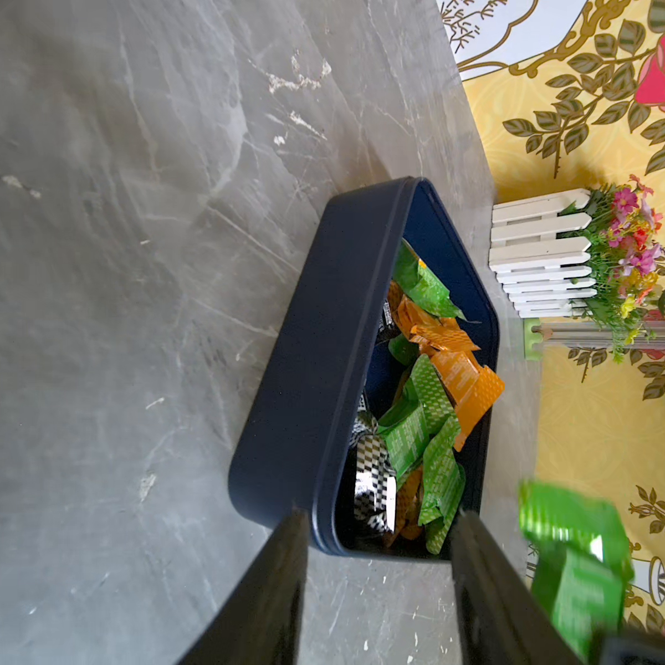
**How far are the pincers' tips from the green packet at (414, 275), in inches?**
6.9

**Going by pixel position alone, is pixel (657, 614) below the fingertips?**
yes

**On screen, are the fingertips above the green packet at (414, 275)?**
no

